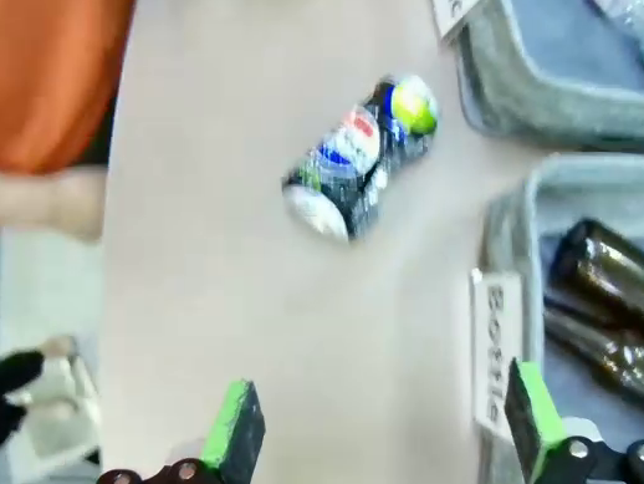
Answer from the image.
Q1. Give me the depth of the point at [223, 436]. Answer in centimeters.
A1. Around 10.9 cm.

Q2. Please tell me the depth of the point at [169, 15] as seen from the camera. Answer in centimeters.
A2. Looks like 39.2 cm.

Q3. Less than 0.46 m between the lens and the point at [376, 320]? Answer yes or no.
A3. Yes.

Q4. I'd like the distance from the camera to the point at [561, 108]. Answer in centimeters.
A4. Maybe 26.2 cm.

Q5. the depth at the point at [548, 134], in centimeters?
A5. About 31.6 cm.

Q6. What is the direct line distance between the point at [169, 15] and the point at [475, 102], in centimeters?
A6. 30.0 cm

